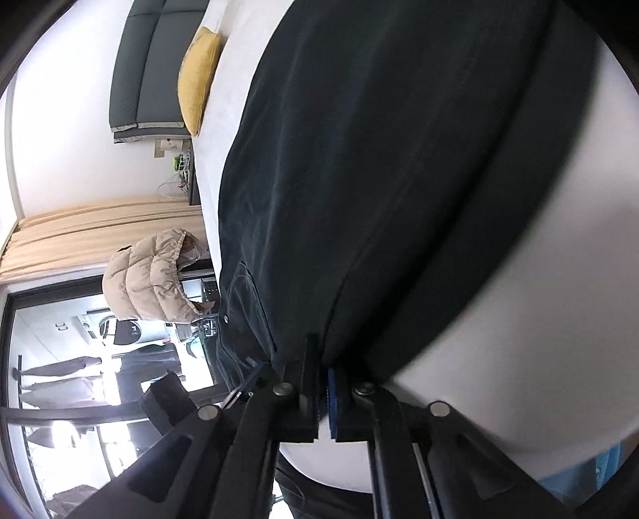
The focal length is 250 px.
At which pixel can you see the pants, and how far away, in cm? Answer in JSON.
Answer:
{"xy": [399, 159], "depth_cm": 8.0}

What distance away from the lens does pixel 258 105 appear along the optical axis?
0.17 m

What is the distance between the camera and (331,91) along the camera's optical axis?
0.337 feet

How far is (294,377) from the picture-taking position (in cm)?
9.9

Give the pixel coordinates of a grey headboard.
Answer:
(148,67)

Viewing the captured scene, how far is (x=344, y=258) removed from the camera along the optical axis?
0.349 ft

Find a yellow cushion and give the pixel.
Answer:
(197, 76)

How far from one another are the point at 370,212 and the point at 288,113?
0.09 metres

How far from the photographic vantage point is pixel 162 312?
3.608 ft

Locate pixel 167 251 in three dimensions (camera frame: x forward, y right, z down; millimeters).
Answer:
(1176, -842, -123)

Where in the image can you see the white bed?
[558, 319]

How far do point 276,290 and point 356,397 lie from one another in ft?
0.30

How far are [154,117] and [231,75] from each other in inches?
62.14

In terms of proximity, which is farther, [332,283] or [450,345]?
[332,283]

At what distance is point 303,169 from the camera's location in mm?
128

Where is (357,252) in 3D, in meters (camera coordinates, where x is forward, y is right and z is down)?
(0.098, 0.015, -0.009)

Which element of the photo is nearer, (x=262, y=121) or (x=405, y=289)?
(x=405, y=289)

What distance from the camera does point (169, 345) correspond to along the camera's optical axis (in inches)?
83.24

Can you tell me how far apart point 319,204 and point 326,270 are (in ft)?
0.11

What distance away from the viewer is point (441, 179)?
0.07 metres

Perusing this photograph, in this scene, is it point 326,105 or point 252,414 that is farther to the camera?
point 326,105

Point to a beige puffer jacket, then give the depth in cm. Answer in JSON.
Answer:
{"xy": [152, 280], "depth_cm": 106.6}
